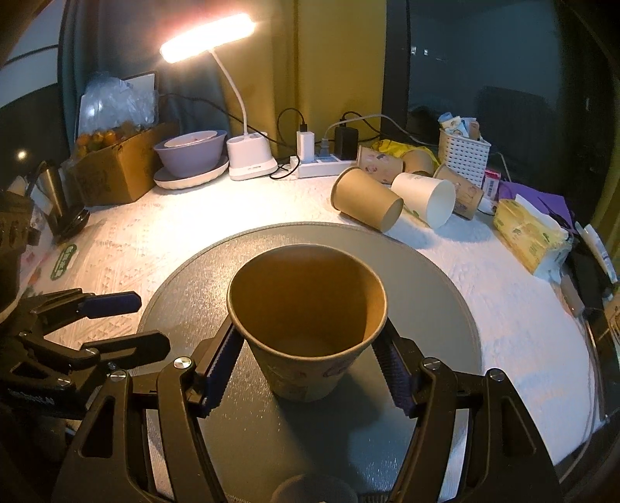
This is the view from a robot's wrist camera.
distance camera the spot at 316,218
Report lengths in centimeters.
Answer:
33.0 centimeters
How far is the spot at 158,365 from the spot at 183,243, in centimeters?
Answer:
17.3 centimeters
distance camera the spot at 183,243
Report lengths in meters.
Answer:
0.285 meters
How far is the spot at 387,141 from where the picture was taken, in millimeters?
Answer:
445 millimeters
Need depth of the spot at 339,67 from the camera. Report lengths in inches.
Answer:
14.3 inches
